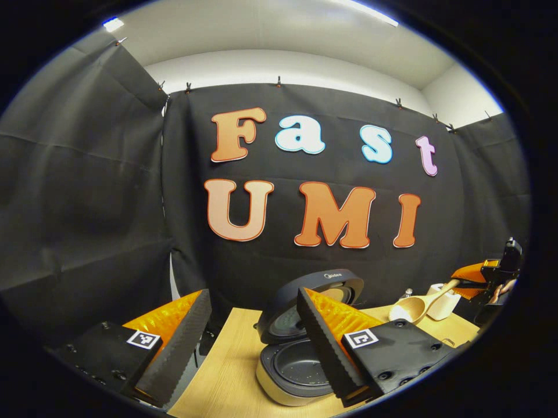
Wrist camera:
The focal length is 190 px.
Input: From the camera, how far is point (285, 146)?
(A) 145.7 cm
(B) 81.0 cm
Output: B
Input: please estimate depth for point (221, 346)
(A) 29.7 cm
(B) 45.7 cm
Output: B
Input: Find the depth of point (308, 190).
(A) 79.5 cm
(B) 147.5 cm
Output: A
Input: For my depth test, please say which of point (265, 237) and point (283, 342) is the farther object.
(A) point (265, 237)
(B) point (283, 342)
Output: A
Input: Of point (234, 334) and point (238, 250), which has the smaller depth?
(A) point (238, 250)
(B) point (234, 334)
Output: B
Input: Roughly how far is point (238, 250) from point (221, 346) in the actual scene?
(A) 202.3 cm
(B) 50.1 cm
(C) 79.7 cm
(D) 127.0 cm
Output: B
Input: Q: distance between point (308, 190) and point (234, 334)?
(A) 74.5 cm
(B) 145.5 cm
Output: A
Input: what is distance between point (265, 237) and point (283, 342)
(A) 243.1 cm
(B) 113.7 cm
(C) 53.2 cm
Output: C
